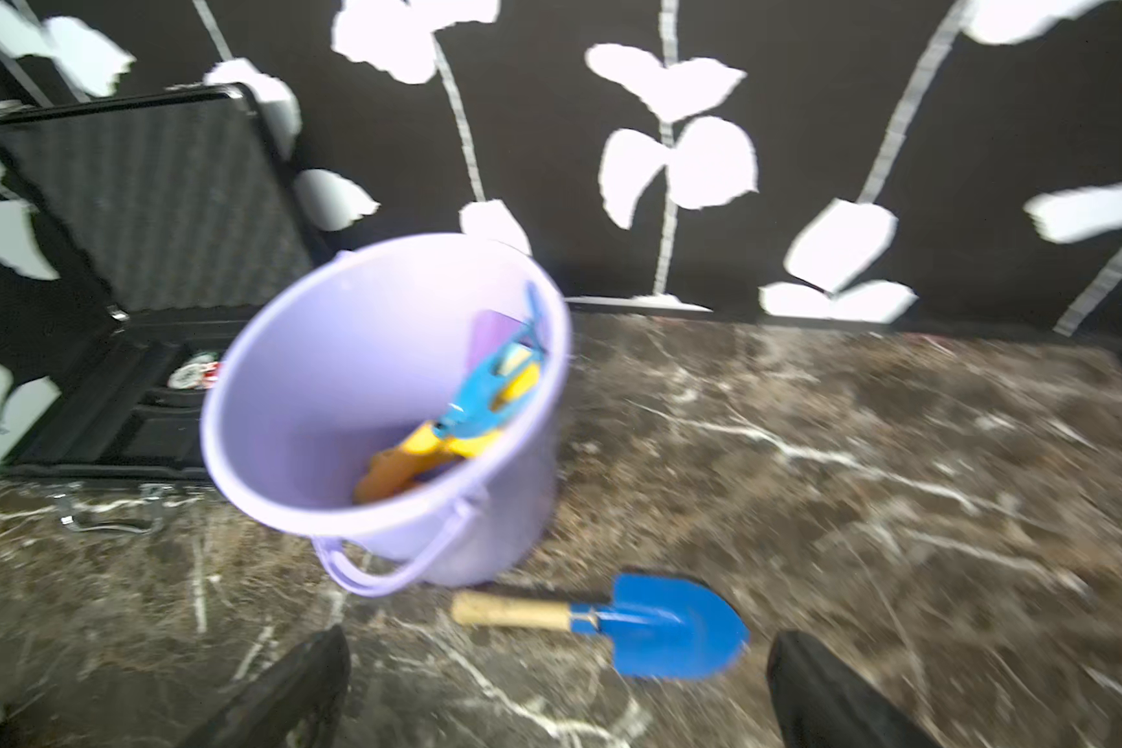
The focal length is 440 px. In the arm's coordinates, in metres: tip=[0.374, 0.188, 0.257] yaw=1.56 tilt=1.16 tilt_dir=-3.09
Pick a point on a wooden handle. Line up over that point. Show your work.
Wooden handle: at (475, 608)
Spot straight below the gripper: (608, 738)
Offset right in the picture ~ -0.091 m
Offset up in the picture ~ 0.070 m
Picture right, in the arm's axes = (cos(yaw), sin(yaw)) = (cos(1.56), sin(1.56)) = (0.011, 1.000)
Picture up, in the arm's axes = (-sin(yaw), cos(yaw)) = (-1.000, 0.011)
Move = offset right * picture right + offset up * picture up = -0.091 * (0.011, 1.000) + 0.070 * (-1.000, 0.011) = (-0.071, -0.090) m
Target = tip + move = (0.374, 0.188) + (-0.071, -0.090) = (0.303, 0.098) m
Length of the move = sqrt((-0.071)**2 + (-0.090)**2) = 0.115 m
Lined up before the move (within 0.02 m)? 0.115 >= 0.02, so no
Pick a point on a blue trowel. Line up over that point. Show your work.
Blue trowel: at (678, 633)
Spot straight below the gripper: (608, 738)
Offset right in the picture ~ 0.053 m
Offset up in the picture ~ 0.056 m
Picture right, in the arm's axes = (cos(yaw), sin(yaw)) = (cos(1.56), sin(1.56)) = (0.011, 1.000)
Picture up, in the arm's axes = (-sin(yaw), cos(yaw)) = (-1.000, 0.011)
Move = offset right * picture right + offset up * picture up = 0.053 * (0.011, 1.000) + 0.056 * (-1.000, 0.011) = (-0.055, 0.054) m
Target = tip + move = (0.374, 0.188) + (-0.055, 0.054) = (0.319, 0.242) m
Length of the move = sqrt((-0.055)**2 + 0.054**2) = 0.077 m
Lined up before the move (within 0.02 m)? 0.077 >= 0.02, so no
